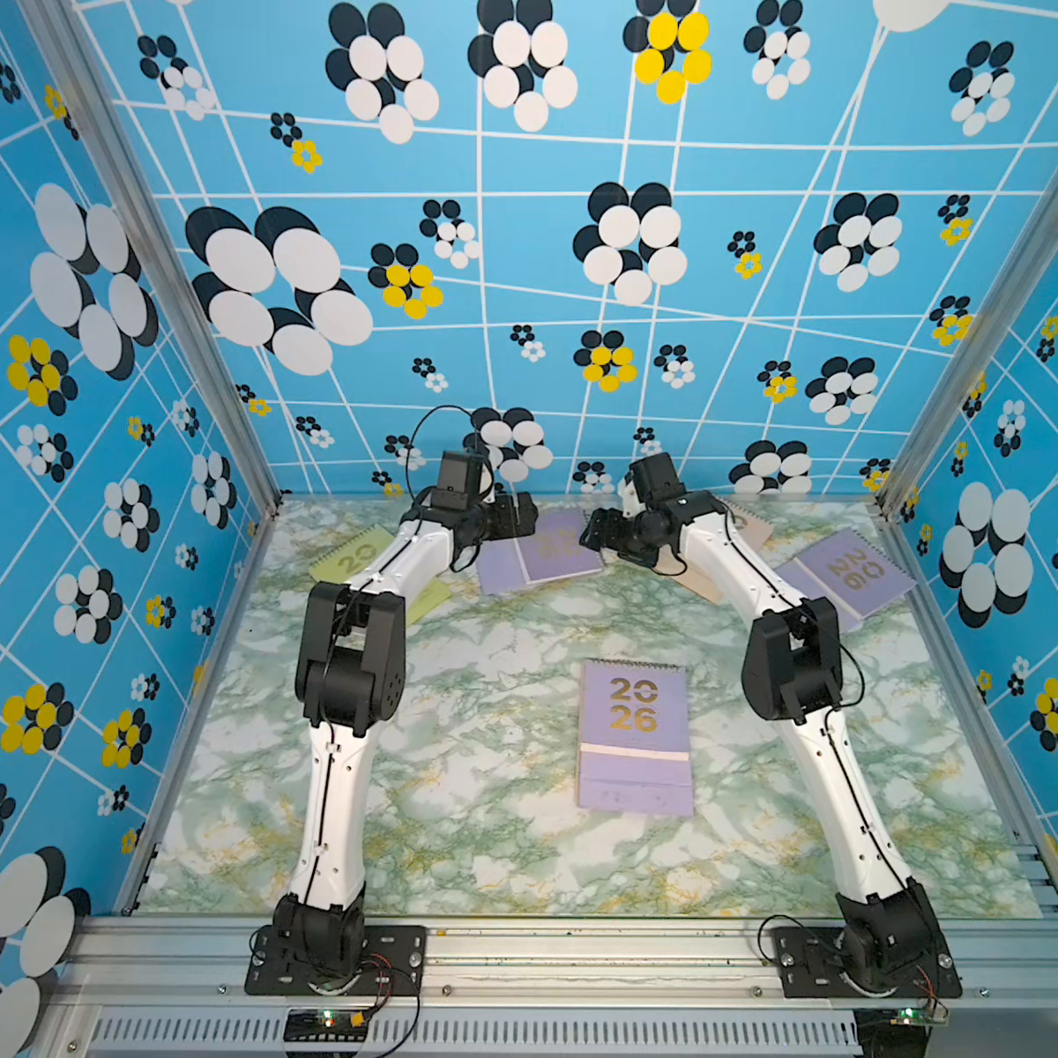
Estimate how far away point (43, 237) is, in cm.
70.8
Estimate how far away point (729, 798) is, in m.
0.88
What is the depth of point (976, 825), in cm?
85.3
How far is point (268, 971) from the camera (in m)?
0.74
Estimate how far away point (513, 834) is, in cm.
84.8
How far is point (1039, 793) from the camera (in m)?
0.92
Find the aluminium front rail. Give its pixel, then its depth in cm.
(122, 986), 74.7 cm
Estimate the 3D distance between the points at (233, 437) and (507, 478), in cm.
48.6
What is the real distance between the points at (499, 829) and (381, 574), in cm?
40.0
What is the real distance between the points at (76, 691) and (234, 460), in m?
0.50
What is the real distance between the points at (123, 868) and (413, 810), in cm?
39.1
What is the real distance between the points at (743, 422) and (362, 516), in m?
0.71
